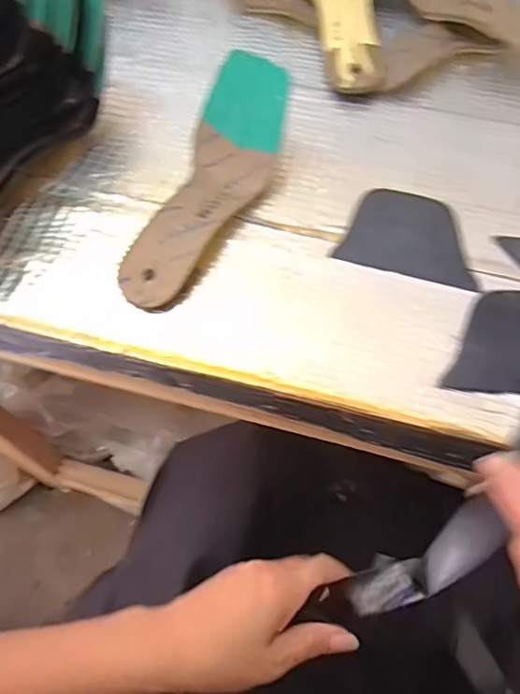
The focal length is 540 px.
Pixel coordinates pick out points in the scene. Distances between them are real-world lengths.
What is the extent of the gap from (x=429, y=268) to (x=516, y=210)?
96 millimetres

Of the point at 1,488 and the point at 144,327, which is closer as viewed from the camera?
the point at 144,327

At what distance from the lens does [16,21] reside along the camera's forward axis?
43.3cm

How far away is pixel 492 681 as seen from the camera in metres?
0.369

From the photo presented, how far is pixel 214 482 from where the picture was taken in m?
0.491

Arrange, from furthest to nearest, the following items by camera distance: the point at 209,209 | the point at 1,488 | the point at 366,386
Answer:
the point at 1,488, the point at 209,209, the point at 366,386

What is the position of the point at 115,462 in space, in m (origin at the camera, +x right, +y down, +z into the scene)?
(-0.273, 0.218, 1.018)

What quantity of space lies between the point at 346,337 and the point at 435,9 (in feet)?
1.281

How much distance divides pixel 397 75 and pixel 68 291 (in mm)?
394

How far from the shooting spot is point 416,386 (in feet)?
1.295

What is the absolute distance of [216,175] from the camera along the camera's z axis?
0.472 meters

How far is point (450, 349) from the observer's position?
403 millimetres

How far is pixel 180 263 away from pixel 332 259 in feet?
0.407

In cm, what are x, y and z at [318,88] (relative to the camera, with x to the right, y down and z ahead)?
(5.8, -25.9, 53.9)

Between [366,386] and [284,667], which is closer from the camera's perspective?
[284,667]

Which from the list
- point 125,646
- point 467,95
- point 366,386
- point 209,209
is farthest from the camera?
point 467,95

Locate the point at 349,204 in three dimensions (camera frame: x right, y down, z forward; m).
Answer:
(0.077, -0.124, 0.467)

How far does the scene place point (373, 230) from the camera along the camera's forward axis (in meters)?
0.456

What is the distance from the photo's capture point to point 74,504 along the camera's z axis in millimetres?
1027

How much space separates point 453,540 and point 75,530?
2.871 feet

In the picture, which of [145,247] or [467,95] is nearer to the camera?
[145,247]

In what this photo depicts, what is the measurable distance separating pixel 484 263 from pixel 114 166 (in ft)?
1.099

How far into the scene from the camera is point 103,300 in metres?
0.425
